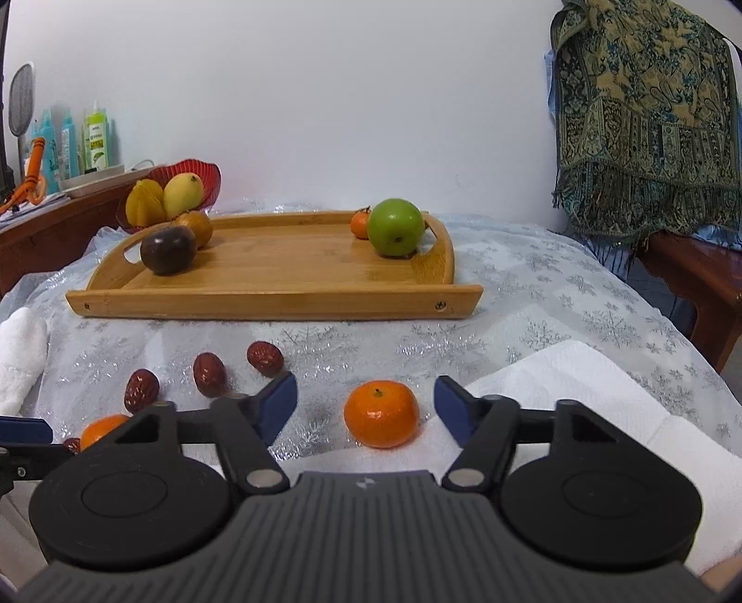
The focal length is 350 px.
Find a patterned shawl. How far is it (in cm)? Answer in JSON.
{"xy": [627, 116], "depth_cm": 45.9}
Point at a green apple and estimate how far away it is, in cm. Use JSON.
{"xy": [395, 221], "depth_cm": 31.8}
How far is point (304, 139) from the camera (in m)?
0.687
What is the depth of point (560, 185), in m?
0.571
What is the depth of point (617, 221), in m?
0.531
